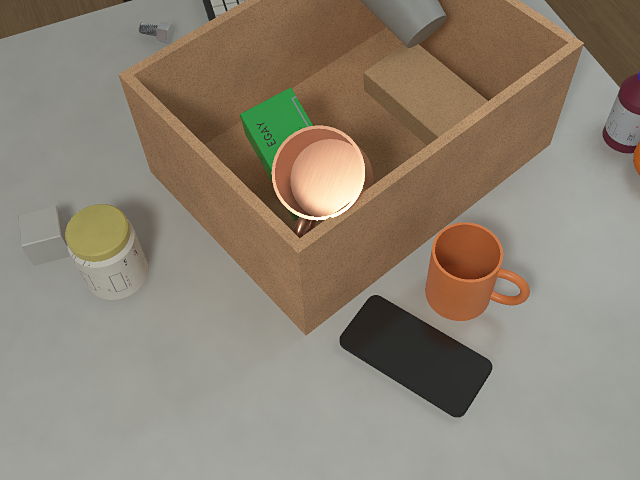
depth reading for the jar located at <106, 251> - 82.0 cm
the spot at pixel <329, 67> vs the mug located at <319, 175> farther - the spot at pixel <329, 67>
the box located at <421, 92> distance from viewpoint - 93.2 cm
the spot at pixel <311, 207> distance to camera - 82.3 cm
